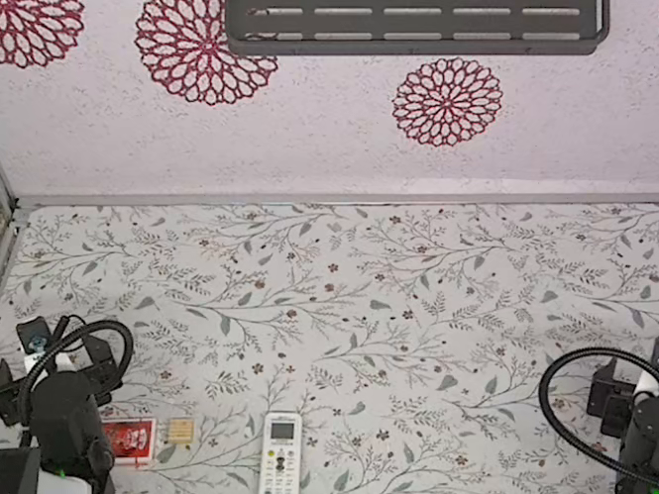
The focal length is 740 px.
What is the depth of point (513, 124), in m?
1.18
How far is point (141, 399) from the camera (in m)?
1.00
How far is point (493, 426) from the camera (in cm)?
97.4
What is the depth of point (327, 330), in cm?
107.3
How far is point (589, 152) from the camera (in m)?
1.23
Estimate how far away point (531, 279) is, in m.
1.13
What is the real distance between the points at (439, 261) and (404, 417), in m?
0.28
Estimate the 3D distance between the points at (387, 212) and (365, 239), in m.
0.07
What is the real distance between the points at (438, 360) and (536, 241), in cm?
28.7
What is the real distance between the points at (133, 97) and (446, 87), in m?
0.48
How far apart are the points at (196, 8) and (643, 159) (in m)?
0.76
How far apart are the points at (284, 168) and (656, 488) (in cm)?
75.7
